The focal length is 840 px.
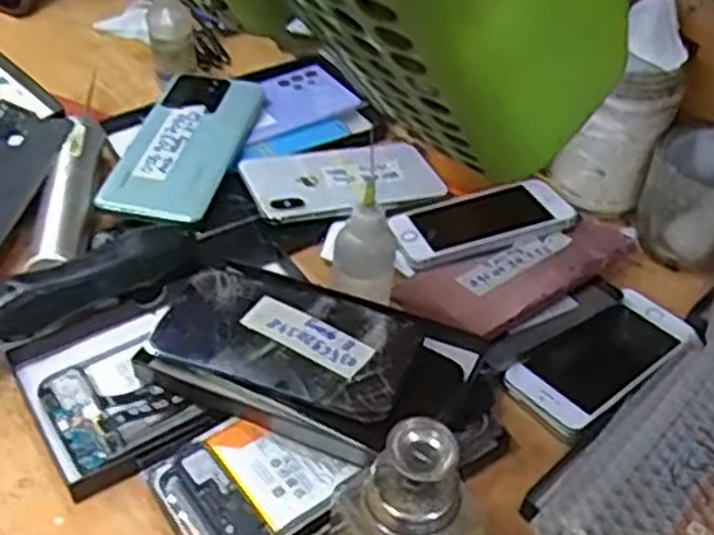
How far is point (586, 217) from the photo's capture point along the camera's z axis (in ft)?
1.909

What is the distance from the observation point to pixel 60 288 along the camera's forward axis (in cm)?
48.4

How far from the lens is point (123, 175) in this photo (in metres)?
0.574

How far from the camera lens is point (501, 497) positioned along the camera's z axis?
1.456 ft

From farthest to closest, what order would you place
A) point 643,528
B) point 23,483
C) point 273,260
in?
point 273,260
point 23,483
point 643,528

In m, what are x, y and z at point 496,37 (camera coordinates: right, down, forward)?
(0.030, -0.050, 0.181)

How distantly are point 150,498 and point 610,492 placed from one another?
0.760 ft

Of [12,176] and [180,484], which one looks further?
[12,176]

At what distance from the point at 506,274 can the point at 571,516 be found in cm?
17.3

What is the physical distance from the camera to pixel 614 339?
668 mm

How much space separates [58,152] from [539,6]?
1.495 ft

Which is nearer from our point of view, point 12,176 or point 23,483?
point 23,483

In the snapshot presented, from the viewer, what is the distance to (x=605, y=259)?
54.1 cm

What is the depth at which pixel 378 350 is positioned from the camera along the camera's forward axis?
447 millimetres

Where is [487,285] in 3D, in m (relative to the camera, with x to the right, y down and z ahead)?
(0.082, 0.012, 0.530)

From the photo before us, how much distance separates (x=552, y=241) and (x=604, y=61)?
1.102 feet

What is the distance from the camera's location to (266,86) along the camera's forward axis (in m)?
0.659

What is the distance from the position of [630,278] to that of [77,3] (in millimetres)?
523

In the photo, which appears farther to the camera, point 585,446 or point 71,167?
point 71,167

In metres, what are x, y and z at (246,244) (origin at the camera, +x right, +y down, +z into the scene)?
(-0.072, -0.015, 0.552)

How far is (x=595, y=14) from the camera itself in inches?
8.09

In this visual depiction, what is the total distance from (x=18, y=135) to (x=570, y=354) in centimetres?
44.6

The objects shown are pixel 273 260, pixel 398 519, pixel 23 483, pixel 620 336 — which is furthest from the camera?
pixel 620 336
